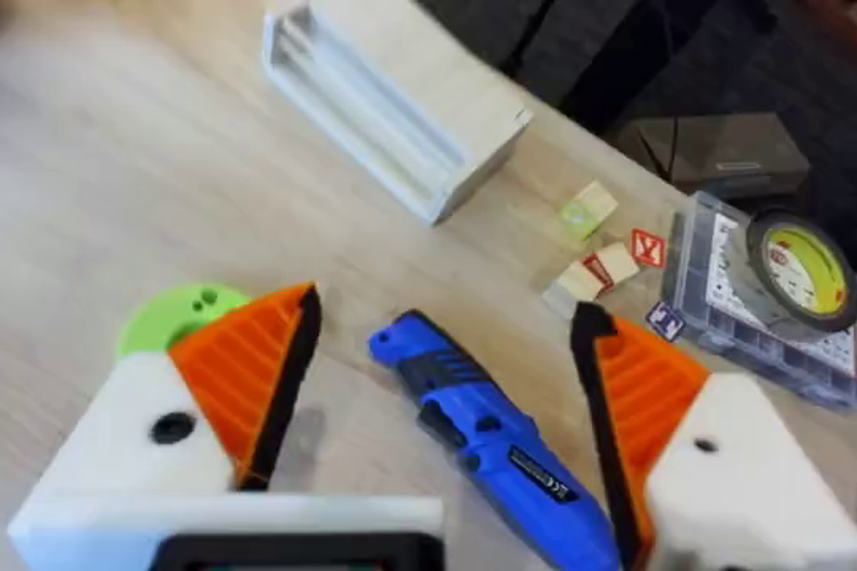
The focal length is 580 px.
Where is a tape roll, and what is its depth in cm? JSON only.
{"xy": [795, 286], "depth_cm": 49.4}
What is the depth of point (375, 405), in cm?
38.0
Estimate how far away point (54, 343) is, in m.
0.336
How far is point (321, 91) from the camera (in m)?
0.454
